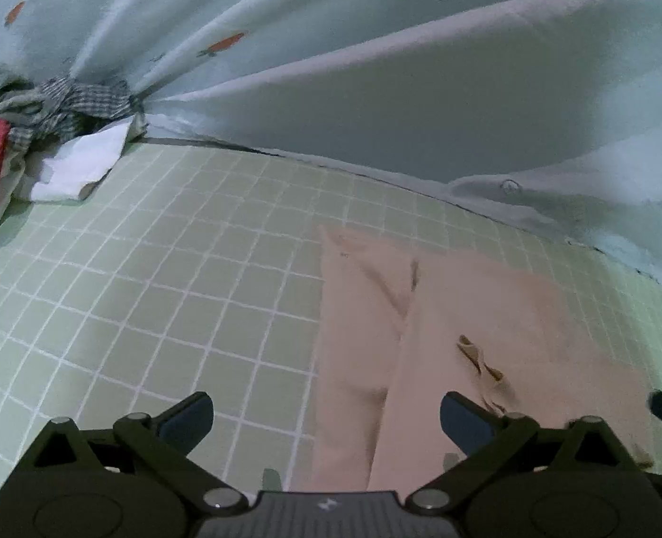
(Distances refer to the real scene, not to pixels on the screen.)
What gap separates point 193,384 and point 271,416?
0.056m

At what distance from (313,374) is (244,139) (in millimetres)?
352

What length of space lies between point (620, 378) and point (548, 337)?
10.8 cm

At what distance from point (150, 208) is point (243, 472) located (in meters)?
0.285

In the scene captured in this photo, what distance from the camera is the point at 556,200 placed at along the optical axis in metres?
0.419

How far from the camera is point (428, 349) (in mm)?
252

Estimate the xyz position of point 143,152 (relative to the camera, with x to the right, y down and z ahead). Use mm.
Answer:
(-262, -172, 434)

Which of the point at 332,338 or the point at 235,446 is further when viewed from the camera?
the point at 332,338

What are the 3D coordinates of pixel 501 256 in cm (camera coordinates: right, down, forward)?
(19.2, -1.8, 36.7)

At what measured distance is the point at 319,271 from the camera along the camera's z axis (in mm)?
302

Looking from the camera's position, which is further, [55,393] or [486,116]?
[486,116]

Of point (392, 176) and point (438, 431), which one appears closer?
point (438, 431)

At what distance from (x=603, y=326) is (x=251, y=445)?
390 millimetres

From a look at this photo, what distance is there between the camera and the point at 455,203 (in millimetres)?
435

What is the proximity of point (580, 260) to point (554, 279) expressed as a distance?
0.336 feet

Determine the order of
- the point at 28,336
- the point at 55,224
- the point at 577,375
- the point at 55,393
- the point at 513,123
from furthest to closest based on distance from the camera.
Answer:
1. the point at 513,123
2. the point at 55,224
3. the point at 577,375
4. the point at 28,336
5. the point at 55,393

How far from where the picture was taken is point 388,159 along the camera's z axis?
0.446m

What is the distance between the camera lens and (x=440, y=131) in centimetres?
40.4

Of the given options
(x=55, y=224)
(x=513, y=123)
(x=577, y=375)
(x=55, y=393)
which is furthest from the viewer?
(x=513, y=123)

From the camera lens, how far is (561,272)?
1.228ft

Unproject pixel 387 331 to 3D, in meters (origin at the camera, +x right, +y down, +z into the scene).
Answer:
(0.042, 0.046, 0.259)

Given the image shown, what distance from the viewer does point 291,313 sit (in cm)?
26.5

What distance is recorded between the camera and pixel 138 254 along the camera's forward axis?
287 mm
